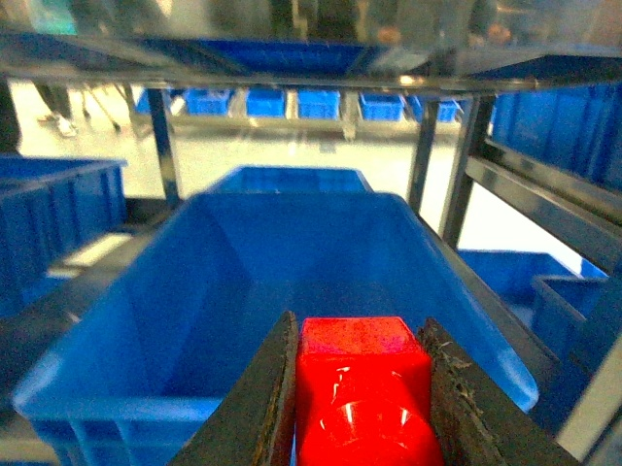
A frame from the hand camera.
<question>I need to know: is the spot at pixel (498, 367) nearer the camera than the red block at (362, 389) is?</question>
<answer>No</answer>
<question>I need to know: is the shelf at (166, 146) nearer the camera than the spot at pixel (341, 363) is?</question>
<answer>No</answer>
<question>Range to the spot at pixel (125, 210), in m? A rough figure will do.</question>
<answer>1.04 metres or so.</answer>
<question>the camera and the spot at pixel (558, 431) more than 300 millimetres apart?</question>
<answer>Yes</answer>
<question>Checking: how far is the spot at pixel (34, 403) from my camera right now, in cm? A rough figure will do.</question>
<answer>Roughly 22 centimetres from the viewpoint.</answer>
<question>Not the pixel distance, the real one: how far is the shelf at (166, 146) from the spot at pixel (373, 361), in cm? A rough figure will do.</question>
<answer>Looks like 105 centimetres.</answer>
